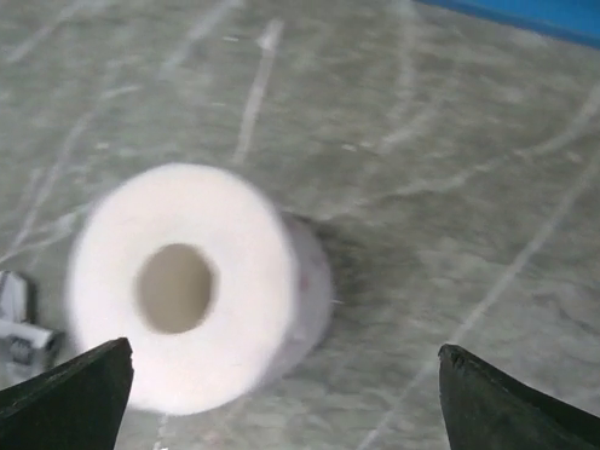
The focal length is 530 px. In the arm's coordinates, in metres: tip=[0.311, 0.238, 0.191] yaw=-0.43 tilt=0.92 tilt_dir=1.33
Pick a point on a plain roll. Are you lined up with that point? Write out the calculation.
Plain roll: at (200, 271)
Spot straight below the gripper: (365, 326)
Error right in the image ~ -0.059 m
Error up in the image ~ 0.029 m
Image right, in the arm's axes = (cos(yaw), sin(yaw)) = (cos(-0.43), sin(-0.43)) = (0.909, -0.417)
Image up, in the arm's axes = (-sin(yaw), cos(yaw)) = (0.417, 0.909)
Move = error right * image right + error up * image up = -0.059 * (0.909, -0.417) + 0.029 * (0.417, 0.909) = (-0.042, 0.051) m
Target = tip + move = (0.311, 0.238) + (-0.042, 0.051) = (0.269, 0.289) m
Length of the move = sqrt((-0.042)**2 + 0.051**2) = 0.066 m
Lined up (within 0.02 m)? 0.066 >= 0.02, so no
